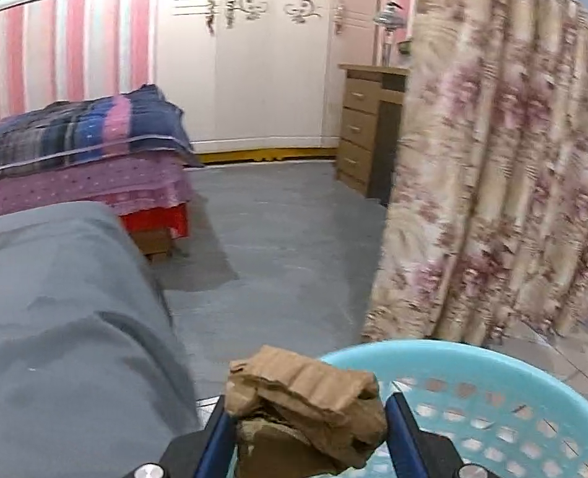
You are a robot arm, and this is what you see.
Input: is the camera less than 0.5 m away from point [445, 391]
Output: Yes
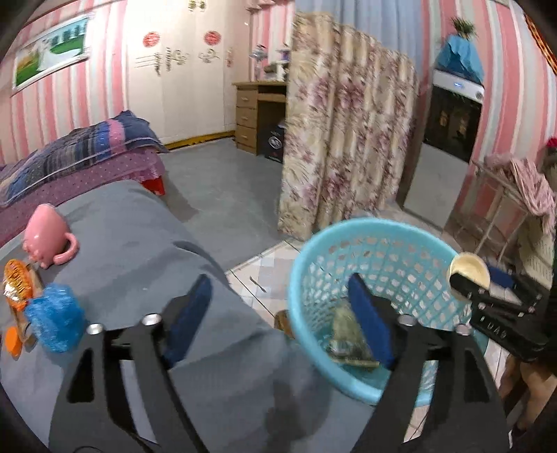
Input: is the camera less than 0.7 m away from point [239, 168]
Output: No
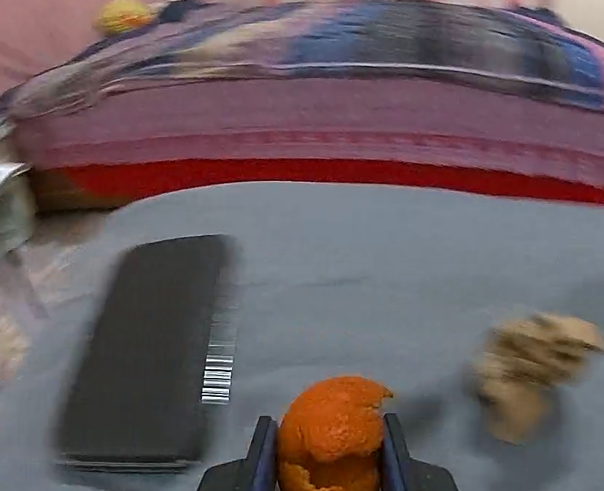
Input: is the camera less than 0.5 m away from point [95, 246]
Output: Yes
